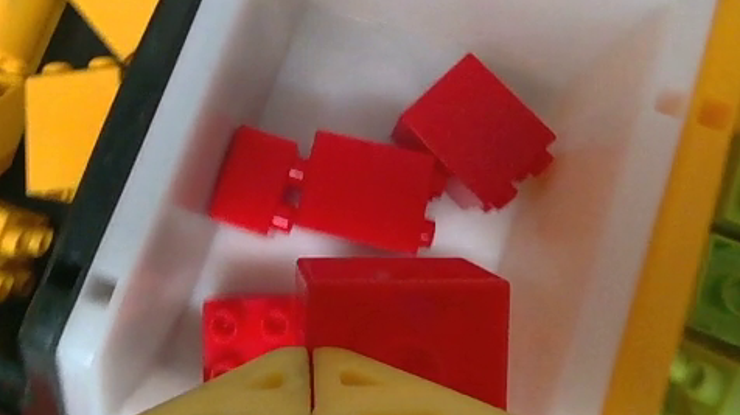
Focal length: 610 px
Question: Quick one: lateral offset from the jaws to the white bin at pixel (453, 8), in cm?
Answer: 4.6 right

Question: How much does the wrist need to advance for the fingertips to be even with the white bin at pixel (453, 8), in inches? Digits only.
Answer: 4.7

